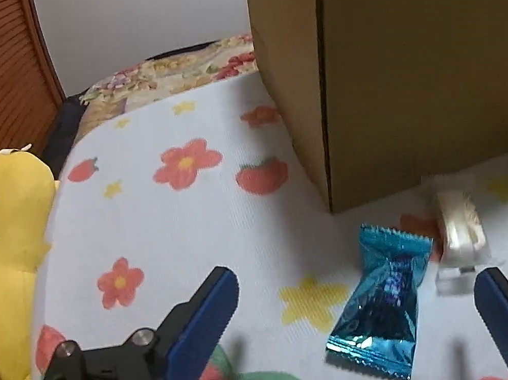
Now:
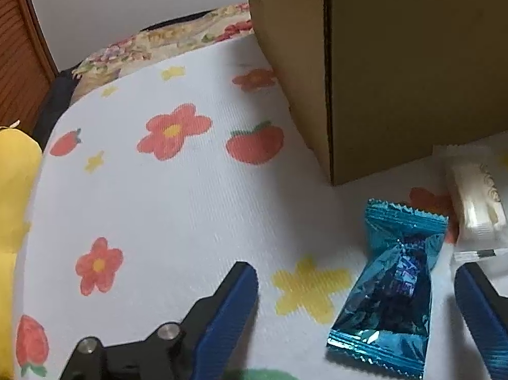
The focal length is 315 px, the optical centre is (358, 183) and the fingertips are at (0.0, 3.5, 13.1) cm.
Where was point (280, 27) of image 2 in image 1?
[282, 73]
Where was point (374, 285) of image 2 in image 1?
[366, 298]
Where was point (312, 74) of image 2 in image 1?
[311, 116]
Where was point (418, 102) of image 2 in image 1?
[404, 139]
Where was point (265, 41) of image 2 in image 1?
[269, 81]
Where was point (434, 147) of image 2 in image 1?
[422, 177]
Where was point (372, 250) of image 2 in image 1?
[365, 268]
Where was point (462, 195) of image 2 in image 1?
[445, 219]
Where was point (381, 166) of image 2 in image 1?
[374, 195]
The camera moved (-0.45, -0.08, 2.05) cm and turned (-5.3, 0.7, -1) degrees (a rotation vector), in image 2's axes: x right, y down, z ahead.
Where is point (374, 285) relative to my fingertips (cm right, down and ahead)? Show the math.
Same point in image 1: (366, 298)
Lens distortion: too large to triangulate
Estimated depth: about 11.4 cm
Right of the camera = (x - centre x) * depth / focal length = (374 - 358) * 11.4 / 315 = 0.6 cm
Down from the camera = (y - centre y) * depth / focal length = (285 - 183) * 11.4 / 315 = 3.7 cm
From the fingertips = (right, down, depth) - fingertips = (0.6, 3.7, 11.4) - (0.0, 3.5, 13.1) = (0.6, 0.2, -1.7) cm
Would closing now pinch that exact spot? yes
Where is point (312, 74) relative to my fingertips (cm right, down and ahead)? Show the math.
Same point in image 1: (311, 116)
Lens distortion: too large to triangulate
Estimated depth: about 12.3 cm
Right of the camera: about -1.9 cm
Down from the camera: about -4.5 cm
From the fingertips = (right, down, depth) - fingertips = (-1.9, -4.5, 12.3) - (0.0, 3.5, 13.1) = (-1.9, -8.0, -0.8) cm
Would closing now pinch that exact spot? no
